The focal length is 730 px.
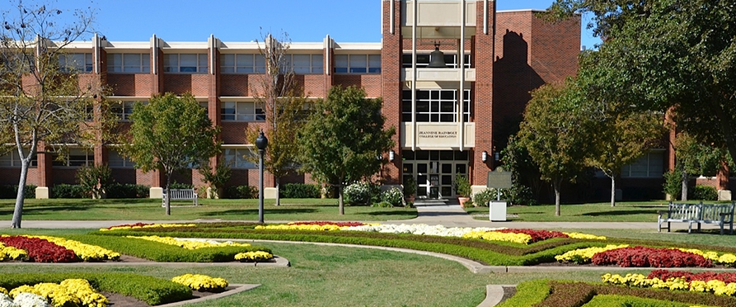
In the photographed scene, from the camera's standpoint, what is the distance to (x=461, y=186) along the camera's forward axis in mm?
41954

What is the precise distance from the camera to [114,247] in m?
14.8

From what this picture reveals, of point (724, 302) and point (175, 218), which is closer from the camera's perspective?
point (724, 302)

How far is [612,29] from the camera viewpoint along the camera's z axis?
22669 millimetres

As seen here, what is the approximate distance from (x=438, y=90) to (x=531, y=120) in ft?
33.6

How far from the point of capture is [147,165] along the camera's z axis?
3204cm

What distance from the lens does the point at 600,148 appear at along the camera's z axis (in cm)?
3146

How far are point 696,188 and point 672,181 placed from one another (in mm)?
2742

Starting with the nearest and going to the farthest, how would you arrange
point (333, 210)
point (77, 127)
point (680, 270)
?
point (680, 270) → point (77, 127) → point (333, 210)

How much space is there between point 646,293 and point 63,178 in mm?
45515

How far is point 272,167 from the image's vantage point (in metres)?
38.2

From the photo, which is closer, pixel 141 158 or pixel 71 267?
pixel 71 267

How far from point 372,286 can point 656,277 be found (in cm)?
421

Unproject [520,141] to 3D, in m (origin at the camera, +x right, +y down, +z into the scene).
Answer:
(7.71, -0.60, 36.75)

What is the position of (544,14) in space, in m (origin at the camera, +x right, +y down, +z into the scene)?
(6.36, -5.01, 26.28)

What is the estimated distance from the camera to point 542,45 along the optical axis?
45.5m

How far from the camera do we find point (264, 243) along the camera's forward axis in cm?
1763

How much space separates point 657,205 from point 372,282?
3242cm

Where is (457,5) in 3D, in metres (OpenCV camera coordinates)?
(4.95, -8.13, 40.26)

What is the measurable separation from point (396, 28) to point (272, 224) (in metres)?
20.6

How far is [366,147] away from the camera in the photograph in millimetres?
31412

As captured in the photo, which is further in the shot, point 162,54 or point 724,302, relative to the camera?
point 162,54

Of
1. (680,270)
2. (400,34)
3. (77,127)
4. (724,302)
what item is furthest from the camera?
(400,34)
